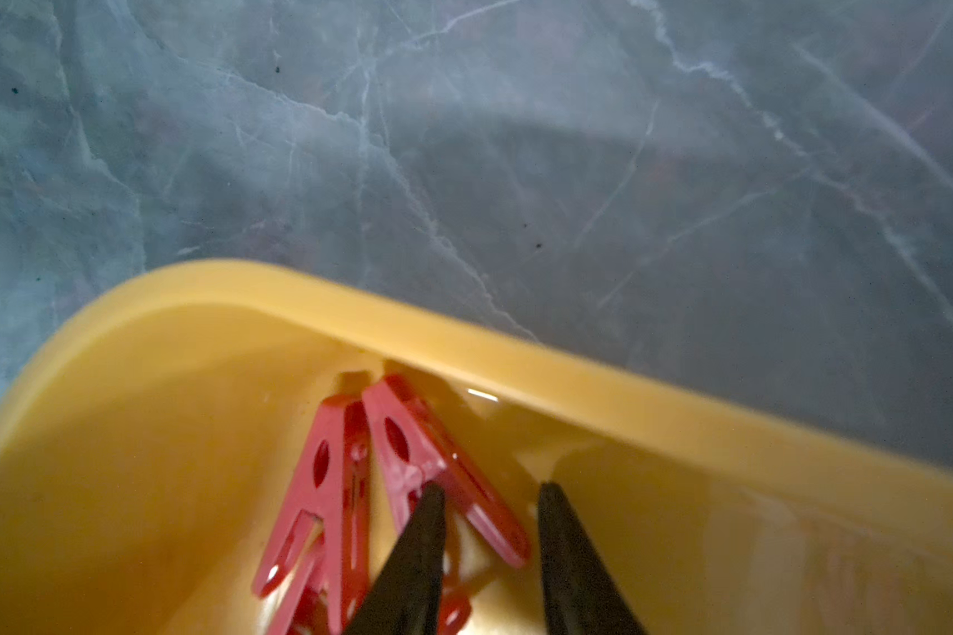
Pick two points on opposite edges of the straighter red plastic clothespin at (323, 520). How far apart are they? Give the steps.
True span: about 2.6 cm
Edges: (282, 505), (367, 537)
Apparent span = sqrt((367 - 282)^2 + (537 - 505)^2) = 91 px
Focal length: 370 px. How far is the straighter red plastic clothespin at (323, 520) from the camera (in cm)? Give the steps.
Depth = focal length * true span / apparent span = 370 * 2.6 / 91 = 10.6 cm
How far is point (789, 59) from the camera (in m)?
0.10
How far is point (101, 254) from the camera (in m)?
0.15
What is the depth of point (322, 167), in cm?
12.5
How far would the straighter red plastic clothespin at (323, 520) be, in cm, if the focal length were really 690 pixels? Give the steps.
Depth = focal length * true span / apparent span = 690 * 2.6 / 91 = 19.7 cm
